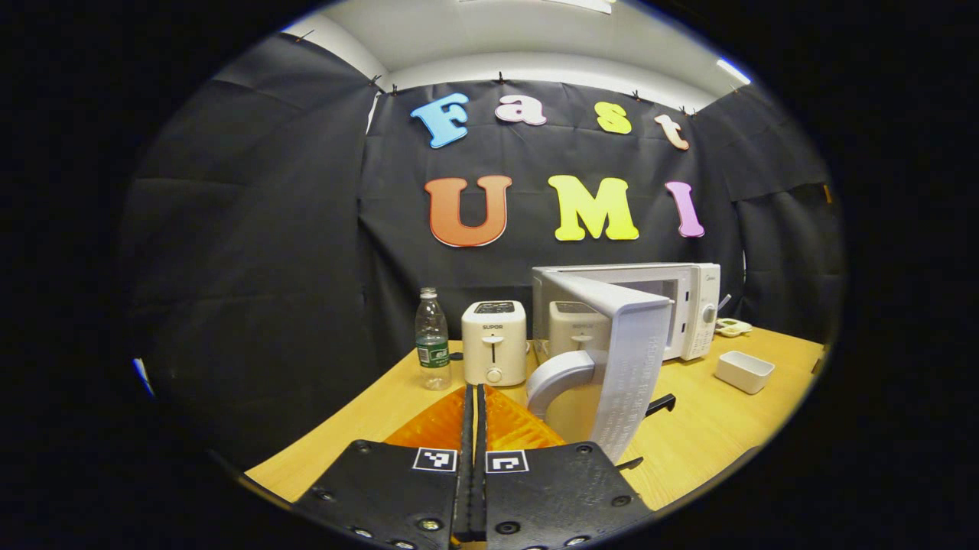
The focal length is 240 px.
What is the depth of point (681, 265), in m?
0.382
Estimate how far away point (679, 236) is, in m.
0.739
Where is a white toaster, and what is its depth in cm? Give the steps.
Position in the image: (494, 319)
Edge pixels: (463, 344), (526, 342)
Span in the image = sqrt((526 - 463)**2 + (344 - 342)**2) = 63 px
True span ~ 11.5 cm
Depth = focal length * true span / span in the image = 240 * 11.5 / 63 = 43.8 cm
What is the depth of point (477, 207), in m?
0.816
